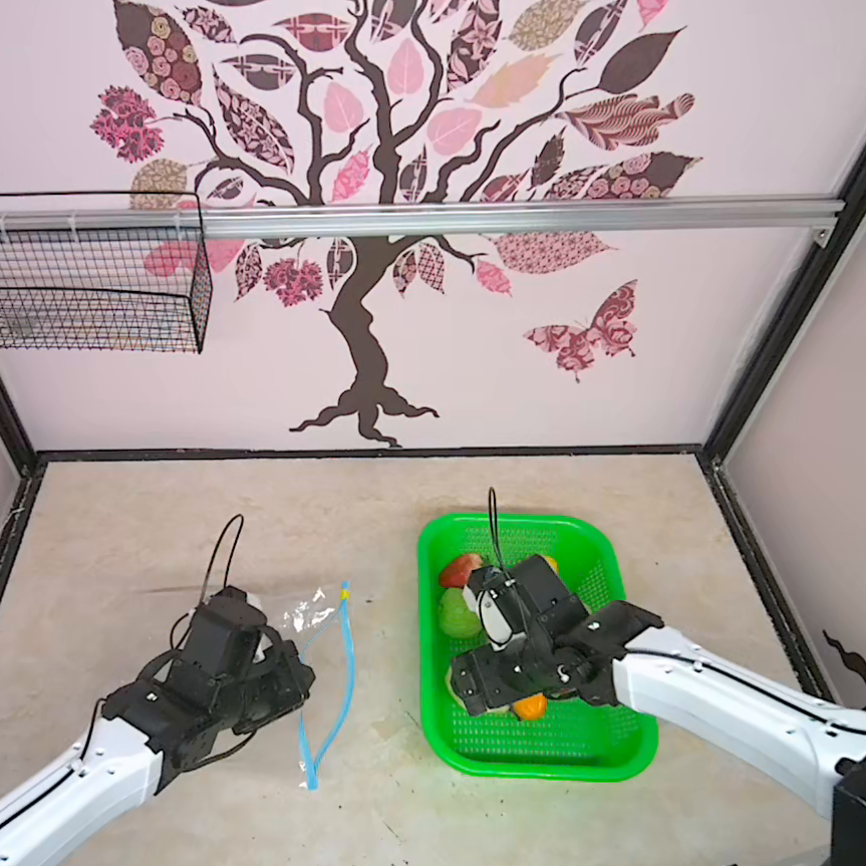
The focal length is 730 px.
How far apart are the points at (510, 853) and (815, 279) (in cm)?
85.6
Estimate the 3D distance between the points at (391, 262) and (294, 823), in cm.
75.2
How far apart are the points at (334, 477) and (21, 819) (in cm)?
80.4
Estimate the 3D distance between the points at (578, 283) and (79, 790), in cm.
92.5
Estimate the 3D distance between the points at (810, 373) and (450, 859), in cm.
87.5
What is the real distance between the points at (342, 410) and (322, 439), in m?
0.063
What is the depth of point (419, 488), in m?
1.197
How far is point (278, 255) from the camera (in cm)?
101.7
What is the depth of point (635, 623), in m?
0.618
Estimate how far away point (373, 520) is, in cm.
115.4
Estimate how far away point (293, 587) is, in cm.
107.3
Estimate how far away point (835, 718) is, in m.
0.481
